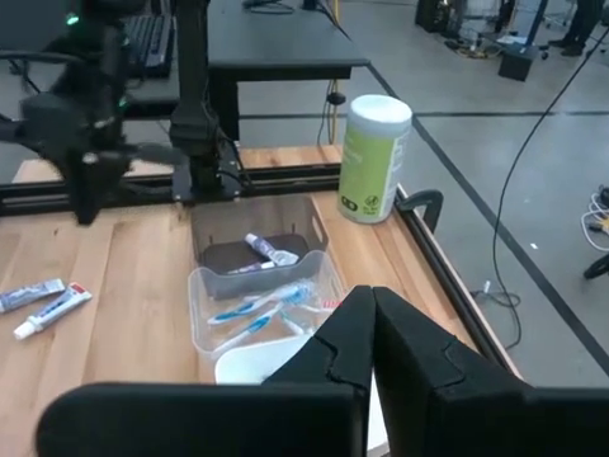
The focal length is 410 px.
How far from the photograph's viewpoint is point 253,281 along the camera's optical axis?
0.546 metres

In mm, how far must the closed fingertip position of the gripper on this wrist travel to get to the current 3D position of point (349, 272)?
519

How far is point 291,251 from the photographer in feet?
2.166

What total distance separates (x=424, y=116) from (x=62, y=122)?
2.600 m

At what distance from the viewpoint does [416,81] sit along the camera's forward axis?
3.043 m

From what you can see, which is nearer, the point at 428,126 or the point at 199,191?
the point at 199,191

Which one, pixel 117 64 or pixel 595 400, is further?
pixel 117 64

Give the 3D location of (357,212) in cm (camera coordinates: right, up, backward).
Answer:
(9.0, 2.7, -68.5)

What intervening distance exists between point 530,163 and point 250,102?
1.729 meters

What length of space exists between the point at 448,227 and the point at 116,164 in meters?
1.638

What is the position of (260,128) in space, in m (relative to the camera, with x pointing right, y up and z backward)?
(-0.239, 0.560, -2.331)

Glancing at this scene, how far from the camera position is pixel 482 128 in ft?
8.374

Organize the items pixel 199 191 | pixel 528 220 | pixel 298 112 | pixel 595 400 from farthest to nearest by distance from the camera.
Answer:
pixel 298 112, pixel 528 220, pixel 199 191, pixel 595 400

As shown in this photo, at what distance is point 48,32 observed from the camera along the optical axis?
357 millimetres

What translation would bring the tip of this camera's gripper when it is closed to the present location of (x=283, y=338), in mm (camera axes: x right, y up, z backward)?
(-44, -114, -391)

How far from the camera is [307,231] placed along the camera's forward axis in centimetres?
67.4

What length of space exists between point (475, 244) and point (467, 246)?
44mm

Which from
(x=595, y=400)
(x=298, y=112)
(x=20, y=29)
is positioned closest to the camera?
(x=595, y=400)

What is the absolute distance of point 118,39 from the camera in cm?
42.7

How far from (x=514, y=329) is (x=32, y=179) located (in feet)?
4.914

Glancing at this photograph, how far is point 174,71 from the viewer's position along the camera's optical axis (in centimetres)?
95.5

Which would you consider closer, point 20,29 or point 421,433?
point 421,433

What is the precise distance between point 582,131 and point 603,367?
1.892 meters

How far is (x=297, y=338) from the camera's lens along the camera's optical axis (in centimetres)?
48.4

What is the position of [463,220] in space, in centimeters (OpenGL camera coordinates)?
(75.6, 3.9, -187.5)

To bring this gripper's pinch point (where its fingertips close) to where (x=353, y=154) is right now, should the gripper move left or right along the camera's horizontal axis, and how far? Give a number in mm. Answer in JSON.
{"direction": "right", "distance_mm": 57}

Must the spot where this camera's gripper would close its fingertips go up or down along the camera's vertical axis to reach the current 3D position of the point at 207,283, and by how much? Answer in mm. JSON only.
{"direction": "down", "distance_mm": 54}
